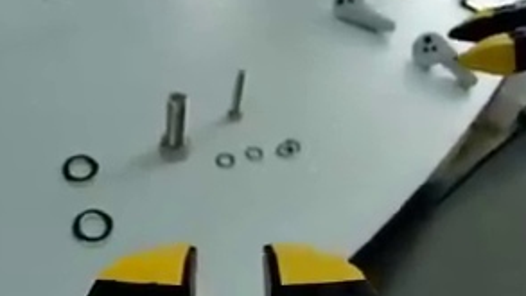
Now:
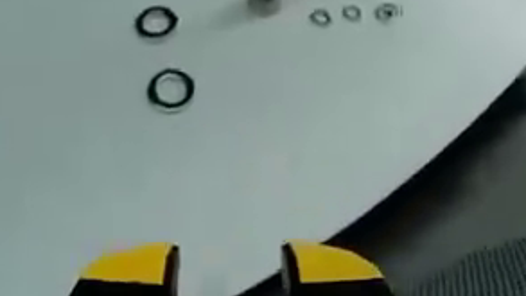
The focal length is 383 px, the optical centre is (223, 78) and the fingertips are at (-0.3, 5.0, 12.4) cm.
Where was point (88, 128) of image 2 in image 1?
[21, 257]
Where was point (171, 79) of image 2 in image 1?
[93, 218]
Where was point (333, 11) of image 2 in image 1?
[236, 153]
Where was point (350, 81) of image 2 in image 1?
[253, 213]
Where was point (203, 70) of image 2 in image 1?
[121, 210]
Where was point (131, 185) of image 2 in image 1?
out of view
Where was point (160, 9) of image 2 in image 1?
[83, 157]
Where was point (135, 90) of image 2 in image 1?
[61, 227]
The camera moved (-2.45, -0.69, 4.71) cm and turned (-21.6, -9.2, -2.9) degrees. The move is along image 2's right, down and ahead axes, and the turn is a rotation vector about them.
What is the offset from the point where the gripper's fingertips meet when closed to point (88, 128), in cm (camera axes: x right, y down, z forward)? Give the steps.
Same point in image 1: (21, 257)
Lens distortion: too large to triangulate
Depth ≈ 27.0 cm
Right of the camera ≈ -10.0 cm
Down from the camera ≈ 3.7 cm
From the fingertips = (right, down, depth) − fingertips = (-10.0, 3.7, 27.0) − (-0.3, 5.0, 12.4) = (-9.7, -1.3, 14.6) cm
Between the fingers? no
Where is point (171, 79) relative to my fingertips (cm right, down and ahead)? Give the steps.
Same point in image 1: (93, 218)
Lens distortion: too large to triangulate
Depth ≈ 29.5 cm
Right of the camera = (x − centre x) × depth ÷ focal length = (171 − 223) × 29.5 ÷ 383 = -4.0 cm
Down from the camera = (y − centre y) × depth ÷ focal length = (79 − 78) × 29.5 ÷ 383 = 0.1 cm
From the fingertips = (right, down, depth) − fingertips = (-4.0, 0.1, 29.5) − (-0.3, 5.0, 12.4) = (-3.7, -4.9, 17.1) cm
Between the fingers? no
